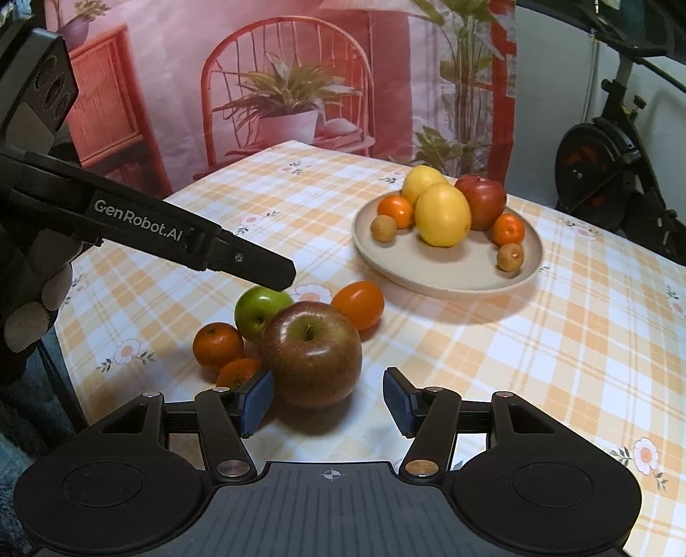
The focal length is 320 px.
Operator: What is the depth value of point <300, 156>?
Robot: 57.3 cm
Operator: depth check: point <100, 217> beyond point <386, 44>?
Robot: no
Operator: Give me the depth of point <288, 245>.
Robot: 34.3 cm
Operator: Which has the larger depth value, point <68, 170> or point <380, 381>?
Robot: point <380, 381>
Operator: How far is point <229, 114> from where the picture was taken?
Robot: 61.9 cm
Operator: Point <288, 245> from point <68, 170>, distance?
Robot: 27.7 cm
